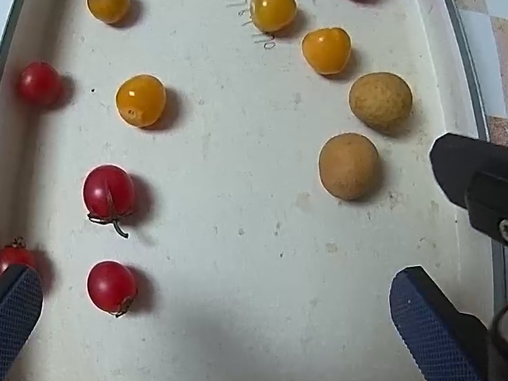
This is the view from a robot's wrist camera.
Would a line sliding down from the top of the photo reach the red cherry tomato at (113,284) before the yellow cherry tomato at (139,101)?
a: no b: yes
a
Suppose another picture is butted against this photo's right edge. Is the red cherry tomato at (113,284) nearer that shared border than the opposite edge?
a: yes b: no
b
